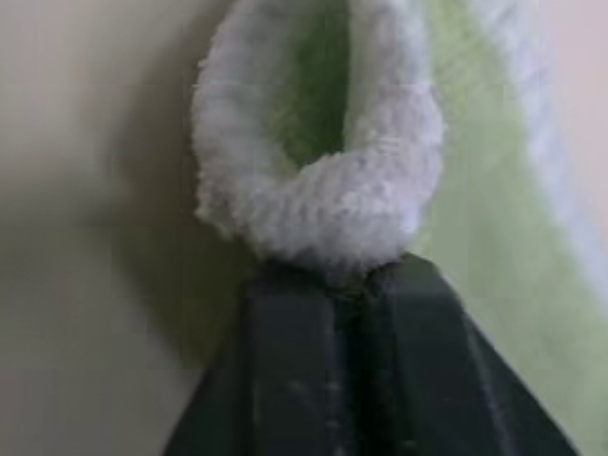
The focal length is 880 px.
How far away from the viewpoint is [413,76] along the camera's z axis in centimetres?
9.5

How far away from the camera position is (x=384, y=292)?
0.250 feet

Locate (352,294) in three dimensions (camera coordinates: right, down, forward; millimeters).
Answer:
(4, 6, 82)

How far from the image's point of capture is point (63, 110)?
90mm

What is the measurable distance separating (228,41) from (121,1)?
0.044ft

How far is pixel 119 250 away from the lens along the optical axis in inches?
3.65

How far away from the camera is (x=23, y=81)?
87 mm

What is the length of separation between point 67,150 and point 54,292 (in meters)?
0.015

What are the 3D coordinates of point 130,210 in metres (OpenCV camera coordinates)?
(-0.019, -0.002, 0.094)

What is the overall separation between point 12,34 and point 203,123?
2.3 cm

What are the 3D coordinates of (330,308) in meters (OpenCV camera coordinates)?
(0.002, 0.007, 0.075)

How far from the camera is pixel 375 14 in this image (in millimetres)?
101

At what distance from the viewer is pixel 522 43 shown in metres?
0.149

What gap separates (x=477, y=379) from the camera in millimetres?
69

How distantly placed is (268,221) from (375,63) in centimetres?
2.4

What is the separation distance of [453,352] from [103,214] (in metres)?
0.041

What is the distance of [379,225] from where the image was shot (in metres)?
0.082
